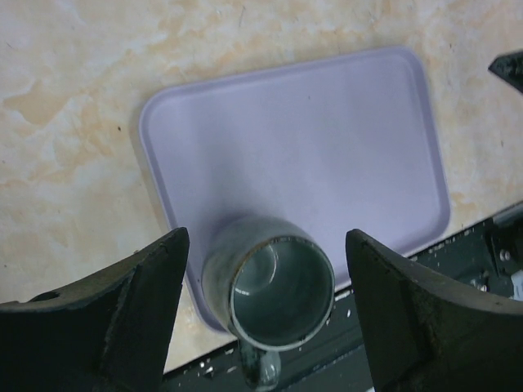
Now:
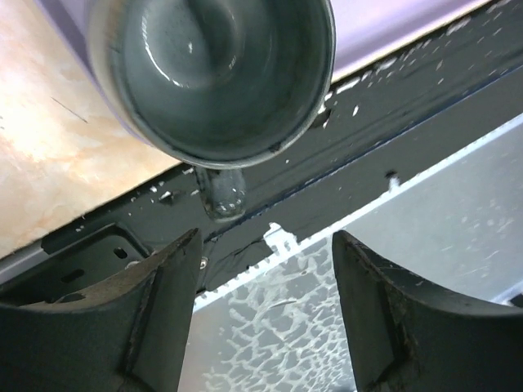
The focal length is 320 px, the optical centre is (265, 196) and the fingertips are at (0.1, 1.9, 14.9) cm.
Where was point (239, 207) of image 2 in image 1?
[275, 380]
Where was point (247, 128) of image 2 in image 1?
[279, 323]
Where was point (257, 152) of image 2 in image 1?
[290, 340]
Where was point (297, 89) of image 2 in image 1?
[315, 303]
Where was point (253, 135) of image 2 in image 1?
[285, 329]
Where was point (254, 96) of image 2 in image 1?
[284, 303]
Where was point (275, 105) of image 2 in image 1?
[298, 310]
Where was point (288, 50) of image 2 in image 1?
[306, 278]
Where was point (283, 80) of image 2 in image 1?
[302, 295]
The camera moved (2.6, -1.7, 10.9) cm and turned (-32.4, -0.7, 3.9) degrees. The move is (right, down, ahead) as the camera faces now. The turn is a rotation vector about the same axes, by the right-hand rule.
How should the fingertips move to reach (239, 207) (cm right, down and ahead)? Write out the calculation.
In image 1: (275, 380)
Lens distortion: small
With the camera's turn undone = (275, 380) rotated by (32.4, 0.7, -3.9) degrees = (283, 181)
Disparity in x = 283 - 239 = 44 px
Pixels from centre = 283 - 265 = 18 px
Depth = (focal length * move right - pixels from centre * move ahead) / disparity = (320 * 2.6 - 18 * 10.9) / 44 = (832 - 196.2) / 44 = 635.8 / 44 = 14.4 cm
Right of the camera = (x - centre x) * depth / focal length = (239 - 265) * 14.4 / 320 = -1.2 cm
Down from the camera = (y - centre y) * depth / focal length = (207 - 196) * 14.4 / 320 = 0.5 cm
From the fingertips = (right, down, depth) - fingertips = (-1.2, 0.5, 14.4) - (0.1, 1.9, 14.9) = (-1.3, -1.4, -0.5) cm
Between the fingers? maybe
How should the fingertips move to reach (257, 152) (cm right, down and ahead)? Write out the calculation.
In image 1: (290, 340)
Lens distortion: small
With the camera's turn undone = (290, 340) rotated by (32.4, 0.7, -3.9) degrees = (295, 148)
Disparity in x = 295 - 257 = 38 px
Pixels from centre = 295 - 265 = 30 px
Depth = (focal length * move right - pixels from centre * move ahead) / disparity = (320 * 2.6 - 30 * 10.9) / 38 = (832 - 327) / 38 = 505 / 38 = 13.3 cm
Right of the camera = (x - centre x) * depth / focal length = (257 - 265) * 13.3 / 320 = -0.3 cm
Down from the camera = (y - centre y) * depth / focal length = (152 - 196) * 13.3 / 320 = -1.8 cm
From the fingertips = (right, down, depth) - fingertips = (-0.3, -1.8, 13.3) - (0.1, 1.9, 14.9) = (-0.4, -3.7, -1.6) cm
Between the fingers? no
